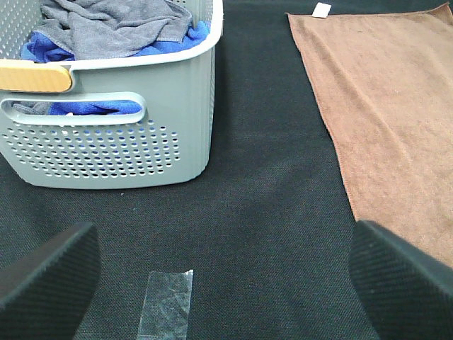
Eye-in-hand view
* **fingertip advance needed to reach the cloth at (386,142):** 14 inches.
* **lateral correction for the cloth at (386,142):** Right.
